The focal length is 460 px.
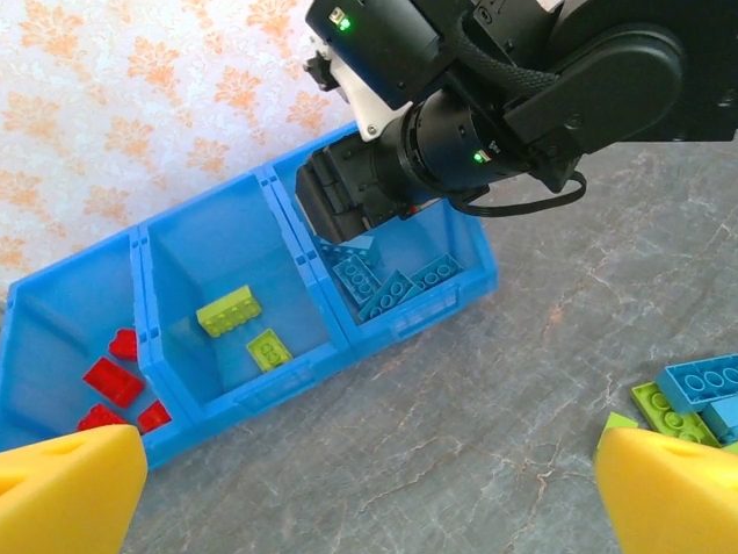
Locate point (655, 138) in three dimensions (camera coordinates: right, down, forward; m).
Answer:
(0.112, -0.054, 0.178)

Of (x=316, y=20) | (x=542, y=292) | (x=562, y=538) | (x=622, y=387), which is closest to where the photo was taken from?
(x=316, y=20)

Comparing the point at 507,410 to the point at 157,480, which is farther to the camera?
the point at 157,480

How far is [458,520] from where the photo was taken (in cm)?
34.9

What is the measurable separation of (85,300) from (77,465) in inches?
21.00

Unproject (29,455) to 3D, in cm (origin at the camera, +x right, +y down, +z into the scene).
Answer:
(-5.7, 3.0, 7.5)

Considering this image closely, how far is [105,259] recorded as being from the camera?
504mm

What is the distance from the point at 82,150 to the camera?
532 mm

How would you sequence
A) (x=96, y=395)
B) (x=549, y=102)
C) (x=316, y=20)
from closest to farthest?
(x=549, y=102) < (x=316, y=20) < (x=96, y=395)

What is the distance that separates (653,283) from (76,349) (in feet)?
2.065

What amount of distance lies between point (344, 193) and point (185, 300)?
287mm

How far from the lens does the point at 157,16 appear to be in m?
0.476

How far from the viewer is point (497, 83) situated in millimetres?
189

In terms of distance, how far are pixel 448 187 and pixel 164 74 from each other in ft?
1.375

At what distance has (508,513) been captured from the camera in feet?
1.129

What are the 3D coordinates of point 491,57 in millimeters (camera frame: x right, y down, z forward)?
(50, -90, 187)

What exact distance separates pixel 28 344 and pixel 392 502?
15.71 inches

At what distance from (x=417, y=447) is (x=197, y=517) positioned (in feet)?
0.668

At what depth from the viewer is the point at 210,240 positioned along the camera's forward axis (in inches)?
21.43

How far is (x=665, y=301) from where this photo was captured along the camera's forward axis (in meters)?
0.422

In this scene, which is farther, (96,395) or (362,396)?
(96,395)

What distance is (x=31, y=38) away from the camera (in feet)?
1.473

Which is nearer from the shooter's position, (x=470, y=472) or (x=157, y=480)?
(x=470, y=472)
